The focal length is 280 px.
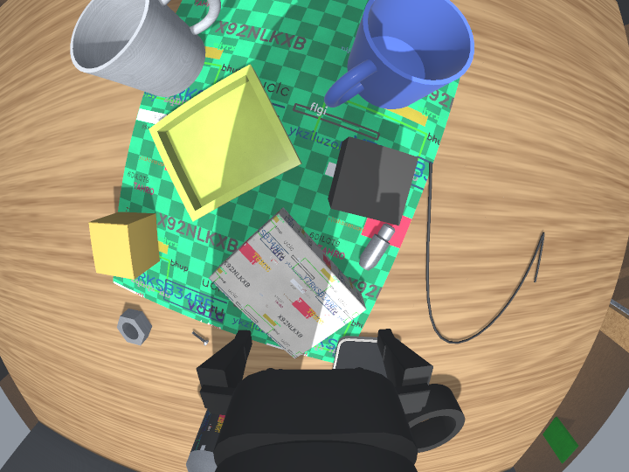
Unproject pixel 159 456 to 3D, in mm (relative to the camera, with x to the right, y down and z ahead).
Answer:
(-319, 453, 387)

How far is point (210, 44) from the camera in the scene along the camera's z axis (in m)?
0.211

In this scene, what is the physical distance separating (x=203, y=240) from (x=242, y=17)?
0.734 feet

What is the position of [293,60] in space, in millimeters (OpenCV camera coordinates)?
(-18, -157, 218)

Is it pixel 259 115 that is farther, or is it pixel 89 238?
pixel 89 238

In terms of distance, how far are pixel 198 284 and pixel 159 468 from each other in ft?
1.751

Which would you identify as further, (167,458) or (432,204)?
(167,458)

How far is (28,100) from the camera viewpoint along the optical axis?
21.3 centimetres

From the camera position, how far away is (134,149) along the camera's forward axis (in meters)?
0.237

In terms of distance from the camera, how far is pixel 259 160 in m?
0.239

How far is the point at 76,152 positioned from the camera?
9.34 inches

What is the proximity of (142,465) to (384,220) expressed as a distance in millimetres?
739

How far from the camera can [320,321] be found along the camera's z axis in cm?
24.6

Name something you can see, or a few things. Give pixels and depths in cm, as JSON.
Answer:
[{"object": "box", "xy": [288, 286], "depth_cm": 23.7}, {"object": "tray", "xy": [224, 143], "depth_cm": 23.5}, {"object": "block", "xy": [371, 181], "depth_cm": 19.4}, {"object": "bolt", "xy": [200, 338], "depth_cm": 29.0}, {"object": "plug", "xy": [376, 247], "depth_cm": 24.5}, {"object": "mug", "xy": [409, 46], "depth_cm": 20.8}]

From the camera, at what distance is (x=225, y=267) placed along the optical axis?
234mm

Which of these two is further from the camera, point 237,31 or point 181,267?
point 181,267

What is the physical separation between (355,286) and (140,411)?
1.383ft

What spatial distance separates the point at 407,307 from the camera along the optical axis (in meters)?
0.282
